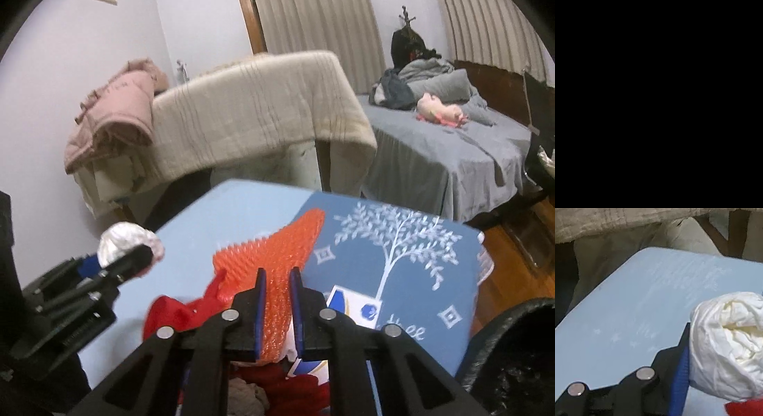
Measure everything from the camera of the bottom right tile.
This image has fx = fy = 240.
Q1. Depth order question: does the crumpled white paper ball at (735, 347) come after the blue table at (627, 328) going away from the camera? Return a boolean.
A1. False

Q2. From this vantage point, how far off is pixel (694, 236)? Answer in a sentence.
A2. From the viewpoint of this photo, pixel (694, 236) is 1.672 meters away.

Q3. Which is nearer to the camera, would you say: pixel (652, 286) or pixel (648, 380)? Answer in a sentence.
A3. When pixel (652, 286) and pixel (648, 380) are compared by distance to the camera, the closer is pixel (648, 380).

